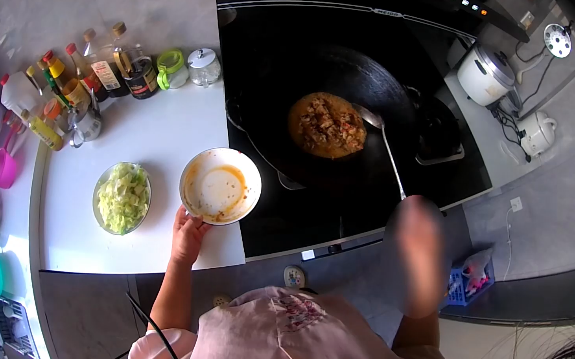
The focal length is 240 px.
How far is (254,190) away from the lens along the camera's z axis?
545 mm

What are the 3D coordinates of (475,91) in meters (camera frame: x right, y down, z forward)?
(0.814, -0.368, 0.760)

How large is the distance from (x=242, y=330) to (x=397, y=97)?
1.922 feet

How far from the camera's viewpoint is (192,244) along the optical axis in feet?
1.529

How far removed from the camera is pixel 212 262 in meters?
0.494

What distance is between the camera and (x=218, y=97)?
25.58 inches

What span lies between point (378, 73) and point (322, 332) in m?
0.588

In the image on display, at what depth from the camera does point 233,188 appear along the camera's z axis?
0.549m

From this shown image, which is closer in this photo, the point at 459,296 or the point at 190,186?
the point at 190,186

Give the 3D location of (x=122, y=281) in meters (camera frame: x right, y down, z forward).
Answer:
(-0.831, 0.524, 0.932)

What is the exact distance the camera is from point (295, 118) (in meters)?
0.565

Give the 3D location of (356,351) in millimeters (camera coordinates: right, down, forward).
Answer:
(79, 202, 221)

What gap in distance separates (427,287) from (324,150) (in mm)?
370

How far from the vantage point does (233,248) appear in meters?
0.515

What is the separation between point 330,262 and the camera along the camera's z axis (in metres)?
1.294

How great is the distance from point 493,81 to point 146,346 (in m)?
1.294

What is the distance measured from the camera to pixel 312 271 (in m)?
1.271

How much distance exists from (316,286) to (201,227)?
97.3cm

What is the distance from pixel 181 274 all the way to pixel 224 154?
0.965ft
